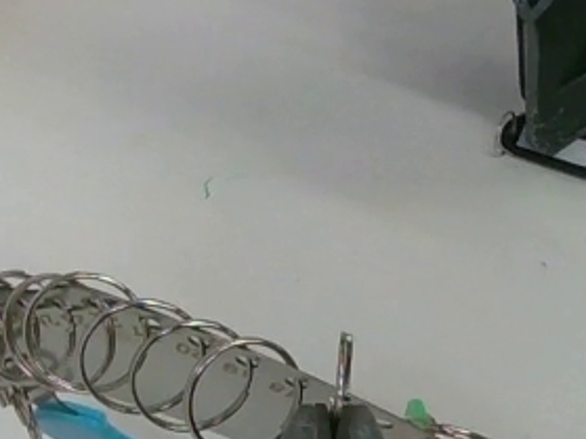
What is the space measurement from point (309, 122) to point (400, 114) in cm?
3.8

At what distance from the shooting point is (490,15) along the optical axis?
375 millimetres

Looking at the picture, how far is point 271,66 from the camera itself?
1.216 feet

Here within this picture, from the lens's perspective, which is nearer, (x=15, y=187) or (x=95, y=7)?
(x=15, y=187)

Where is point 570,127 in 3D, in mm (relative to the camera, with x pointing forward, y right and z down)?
(301, 102, -34)

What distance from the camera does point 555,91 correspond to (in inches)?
11.28

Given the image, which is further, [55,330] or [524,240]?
[524,240]

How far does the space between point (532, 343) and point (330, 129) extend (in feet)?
0.41

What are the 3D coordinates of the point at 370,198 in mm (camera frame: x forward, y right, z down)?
(327, 31, -8)

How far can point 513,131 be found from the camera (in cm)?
33.5

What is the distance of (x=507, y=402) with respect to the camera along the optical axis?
274 millimetres

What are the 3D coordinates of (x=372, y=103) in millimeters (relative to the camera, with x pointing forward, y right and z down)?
(353, 34, -48)

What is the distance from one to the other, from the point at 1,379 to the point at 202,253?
0.447 feet

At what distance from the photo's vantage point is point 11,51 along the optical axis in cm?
39.2

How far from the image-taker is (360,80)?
0.36 metres

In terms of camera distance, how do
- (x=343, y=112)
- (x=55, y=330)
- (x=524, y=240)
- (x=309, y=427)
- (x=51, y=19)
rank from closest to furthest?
1. (x=309, y=427)
2. (x=55, y=330)
3. (x=524, y=240)
4. (x=343, y=112)
5. (x=51, y=19)

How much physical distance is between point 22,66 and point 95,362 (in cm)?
24.5

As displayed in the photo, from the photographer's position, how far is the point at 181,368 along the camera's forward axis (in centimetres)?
17.2

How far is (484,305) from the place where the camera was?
295 mm

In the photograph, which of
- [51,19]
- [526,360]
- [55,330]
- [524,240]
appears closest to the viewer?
[55,330]

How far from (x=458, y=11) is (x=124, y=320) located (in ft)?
0.85

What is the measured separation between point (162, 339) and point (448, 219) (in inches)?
6.74

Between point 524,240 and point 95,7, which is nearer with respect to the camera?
point 524,240
